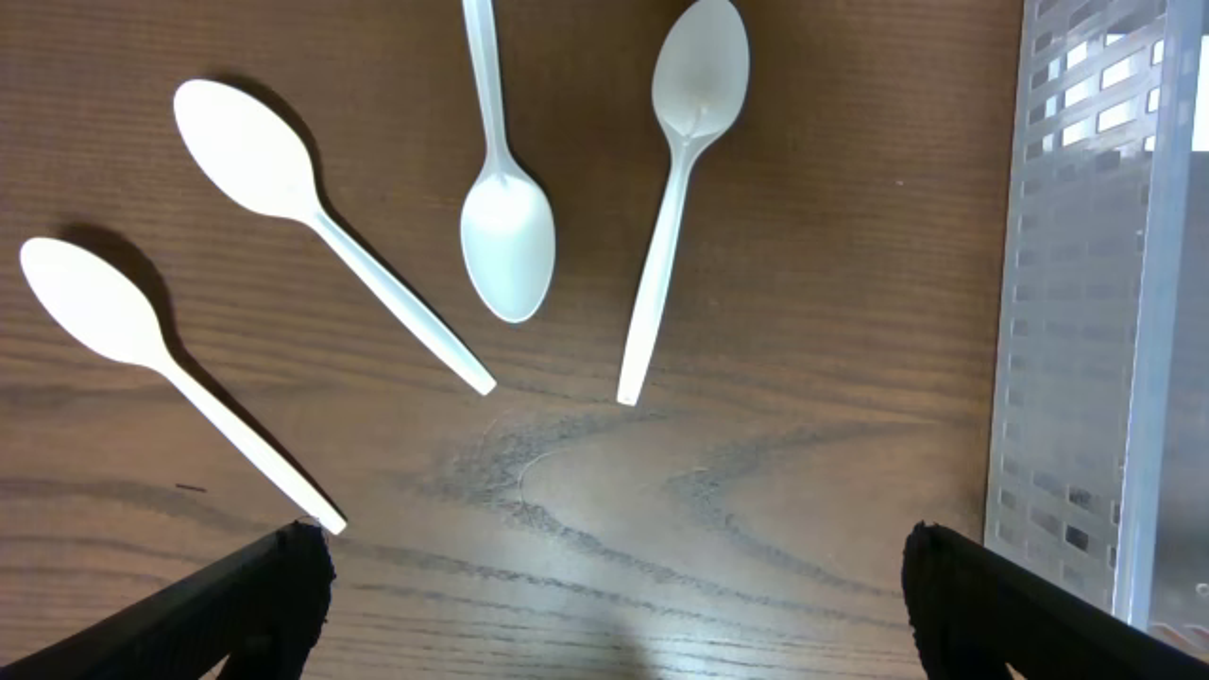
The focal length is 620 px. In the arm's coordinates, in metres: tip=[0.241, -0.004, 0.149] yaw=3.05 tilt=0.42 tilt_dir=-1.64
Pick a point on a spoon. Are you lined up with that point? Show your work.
Spoon: pixel (246, 148)
Spot straight below the gripper: (612, 409)
Error right in the picture ≈ -0.148 m
Error up in the picture ≈ 0.105 m
Picture right, in the arm's axes = (cos(yaw), sin(yaw)) = (cos(3.05), sin(3.05)) = (-0.996, 0.091)
Picture up, in the arm's axes = (-sin(yaw), cos(yaw)) = (-0.091, -0.996)
Move = error right × picture right + error up × picture up = -0.148 × (-0.996, 0.091) + 0.105 × (-0.091, -0.996) = (0.138, -0.118) m
Goal = tip + move = (0.241, -0.004) + (0.138, -0.118) = (0.379, -0.122) m
Length of the move = √(0.138² + (-0.118)²) = 0.182 m
Lined up (within 0.02 m)? 0.182 ≥ 0.02, so no
